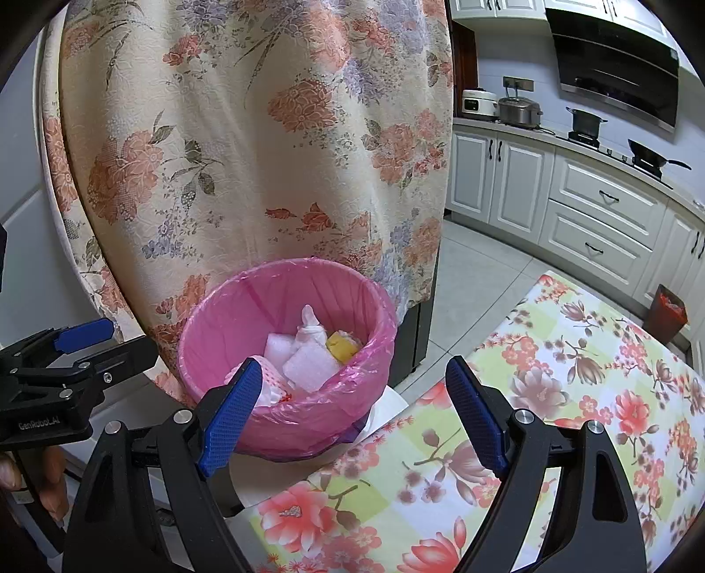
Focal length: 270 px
* **flowered desk pixel:** <573, 397>
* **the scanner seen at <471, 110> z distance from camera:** Scanner not found
